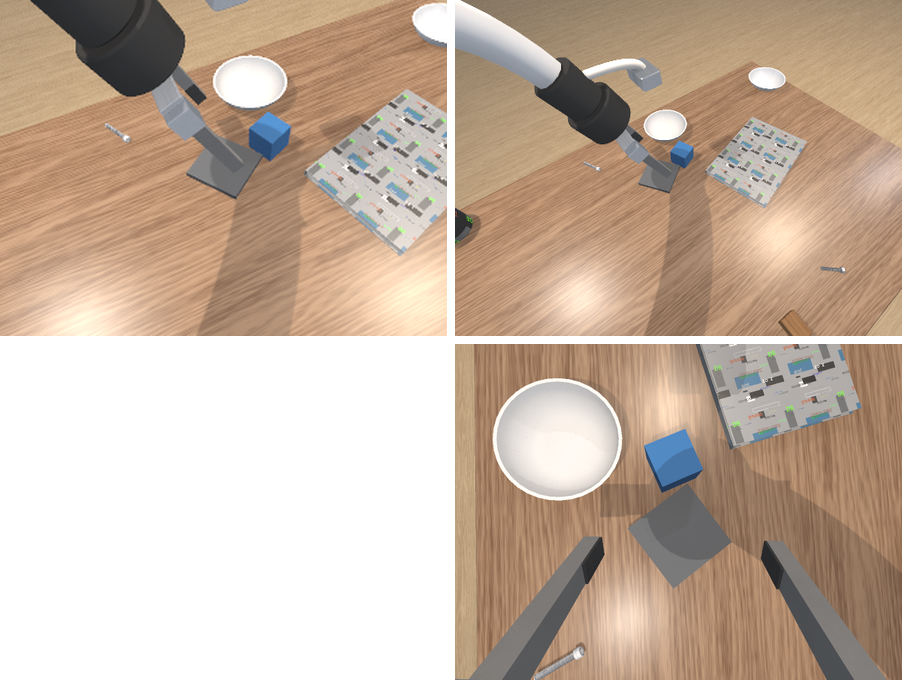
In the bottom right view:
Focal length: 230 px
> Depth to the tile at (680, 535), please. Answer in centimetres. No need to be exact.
About 22 centimetres.
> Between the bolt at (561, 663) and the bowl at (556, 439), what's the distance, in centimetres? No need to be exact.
Best guess: 21 centimetres.
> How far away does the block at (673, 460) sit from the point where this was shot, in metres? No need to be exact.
0.19 metres from the camera.
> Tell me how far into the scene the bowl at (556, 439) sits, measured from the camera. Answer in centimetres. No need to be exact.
Roughly 22 centimetres from the viewpoint.
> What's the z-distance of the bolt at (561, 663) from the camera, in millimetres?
Depth: 207 millimetres.
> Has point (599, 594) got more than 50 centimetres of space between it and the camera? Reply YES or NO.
NO
